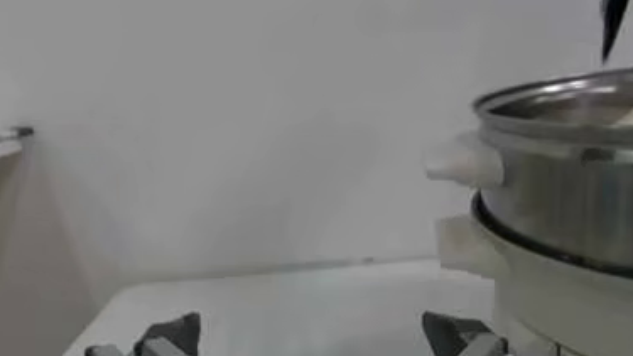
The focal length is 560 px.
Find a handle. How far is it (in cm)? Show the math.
Pixel: (465, 162)
Endpoints: (424, 160), (502, 160)
Span in pixels = 502 - 424 = 78 px
Actual span: about 4.6 cm
Depth = focal length * actual span / span in pixels = 560 * 4.6 / 78 = 33.0 cm
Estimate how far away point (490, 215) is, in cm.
36.2
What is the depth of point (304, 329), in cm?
56.0
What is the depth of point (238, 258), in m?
0.721
